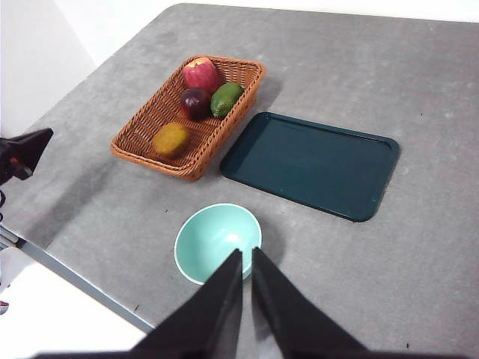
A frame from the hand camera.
> What is the longest measurement of the plate (inches)? Digits only.
11
